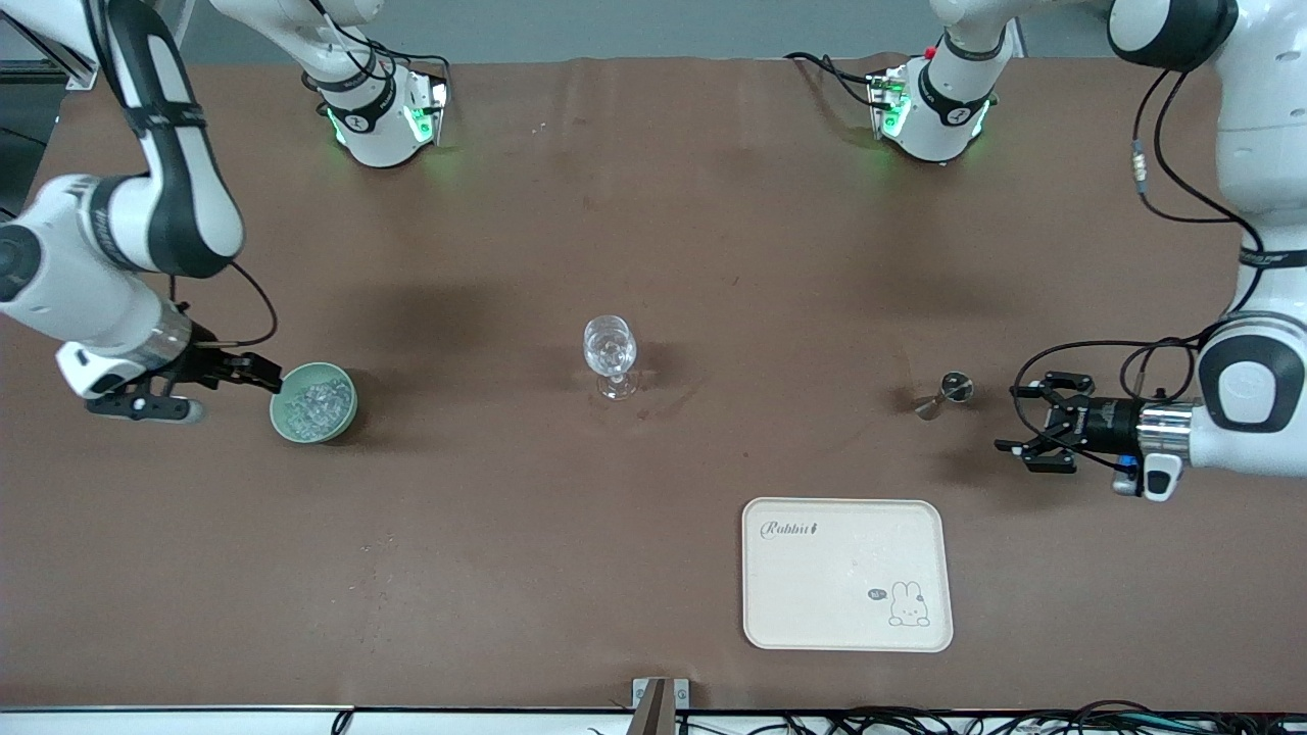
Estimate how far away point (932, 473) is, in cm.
107.0
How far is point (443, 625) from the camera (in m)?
1.004
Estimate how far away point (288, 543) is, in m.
1.051
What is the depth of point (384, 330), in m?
1.184
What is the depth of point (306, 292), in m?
1.209
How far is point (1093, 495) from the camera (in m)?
1.052
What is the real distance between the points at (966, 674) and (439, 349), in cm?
96.6
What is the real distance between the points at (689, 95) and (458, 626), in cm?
104.5
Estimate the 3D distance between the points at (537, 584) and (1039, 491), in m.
0.795
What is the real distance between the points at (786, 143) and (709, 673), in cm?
95.0
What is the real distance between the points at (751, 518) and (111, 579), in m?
0.988
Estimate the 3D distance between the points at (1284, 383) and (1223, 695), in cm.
53.4
